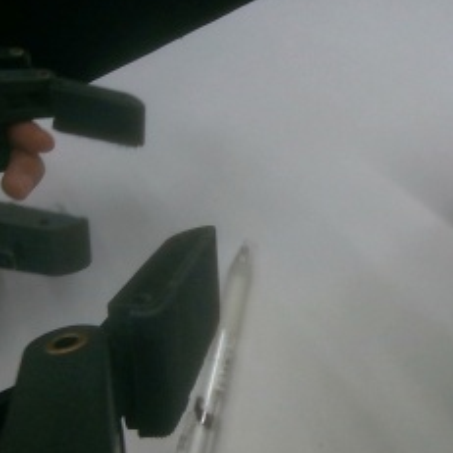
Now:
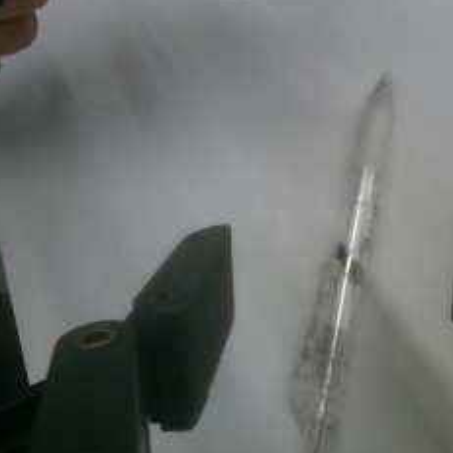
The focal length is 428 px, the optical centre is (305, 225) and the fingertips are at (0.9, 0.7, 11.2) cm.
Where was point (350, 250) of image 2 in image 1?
[204, 402]
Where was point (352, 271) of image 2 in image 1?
[206, 421]
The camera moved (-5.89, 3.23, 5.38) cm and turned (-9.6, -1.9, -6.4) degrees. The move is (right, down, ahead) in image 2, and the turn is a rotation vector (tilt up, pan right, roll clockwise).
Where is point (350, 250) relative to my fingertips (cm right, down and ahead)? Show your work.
In image 1: (204, 402)
Lens distortion: small
With the camera's turn undone = (204, 402) rotated by (9.6, 1.9, 6.4) degrees = (209, 311)
Shift in x = 209 - 350 = -141 px
Pixels from centre = 209 - 305 = -96 px
Depth = (focal length * move right - pixels from centre * move ahead) / shift = (428 * (-5.89) - (-96) * 5.38) / (-141) = (-2520.92 - (-516.48)) / (-141) = -2004.44 / (-141) = 14.2 cm
Right of the camera = (x - centre x) * depth / focal length = (350 - 305) * 14.2 / 428 = 1.5 cm
Down from the camera = (y - centre y) * depth / focal length = (250 - 225) * 14.2 / 428 = 0.8 cm
From the fingertips = (right, down, depth) - fingertips = (1.5, 0.8, 14.2) - (0.9, 0.7, 11.2) = (0.6, 0.1, 3.0) cm
Would the fingertips close on that exact spot? no
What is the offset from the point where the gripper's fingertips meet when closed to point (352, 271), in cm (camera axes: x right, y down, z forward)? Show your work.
In image 1: (206, 421)
Lens distortion: small
With the camera's turn undone = (206, 421) rotated by (9.6, 1.9, 6.4) degrees = (210, 328)
Shift in x = 210 - 352 = -142 px
Pixels from centre = 210 - 305 = -95 px
Depth = (focal length * move right - pixels from centre * move ahead) / shift = (428 * (-5.89) - (-95) * 5.38) / (-142) = (-2520.92 - (-511.1)) / (-142) = -2009.82 / (-142) = 14.2 cm
Right of the camera = (x - centre x) * depth / focal length = (352 - 305) * 14.2 / 428 = 1.6 cm
Down from the camera = (y - centre y) * depth / focal length = (271 - 225) * 14.2 / 428 = 1.5 cm
From the fingertips = (right, down, depth) - fingertips = (1.6, 1.5, 14.2) - (0.9, 0.7, 11.2) = (0.7, 0.8, 3.0) cm
Would the fingertips close on that exact spot? no
